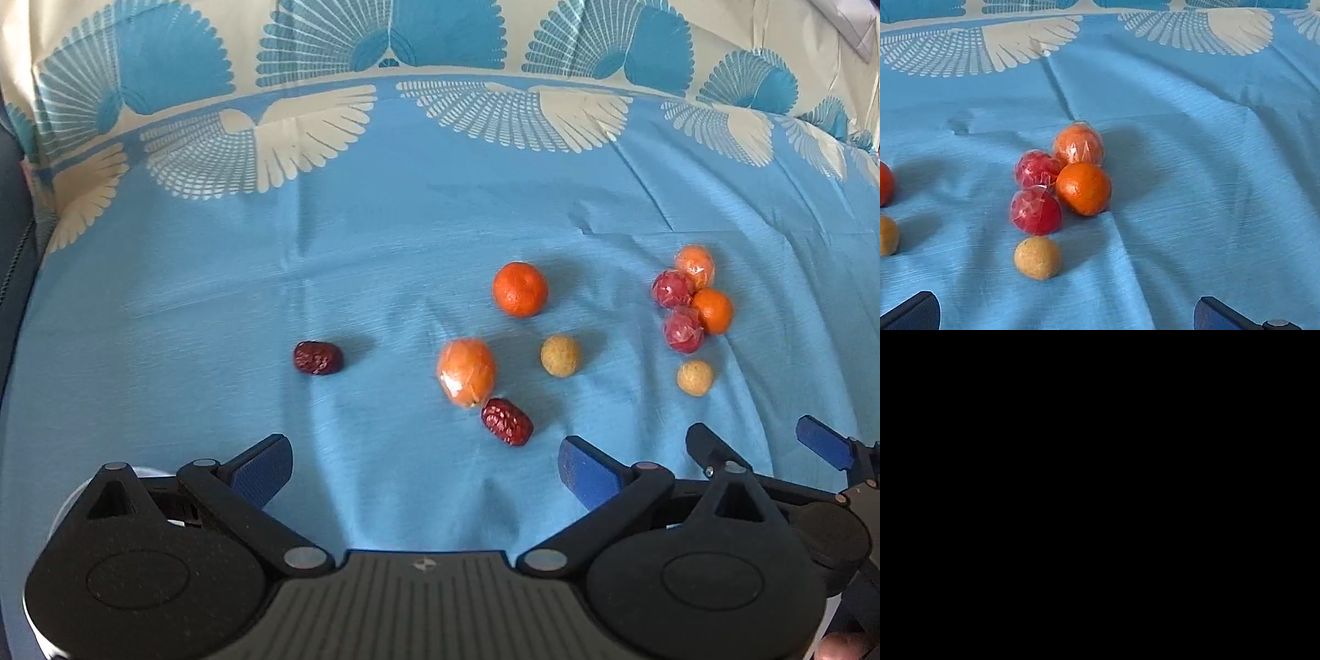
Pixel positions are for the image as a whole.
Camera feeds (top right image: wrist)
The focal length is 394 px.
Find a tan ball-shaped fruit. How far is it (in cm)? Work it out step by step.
Pixel: (1037, 257)
Edges: (1014, 258), (1061, 258)
Apparent size = 1061 - 1014 = 47 px
Actual size ≈ 2.8 cm
Distance from the camera = focal length * actual size / apparent size = 394 * 2.8 / 47 = 23.5 cm
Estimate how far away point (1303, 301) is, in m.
0.208
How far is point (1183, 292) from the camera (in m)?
0.219
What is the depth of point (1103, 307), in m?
0.213
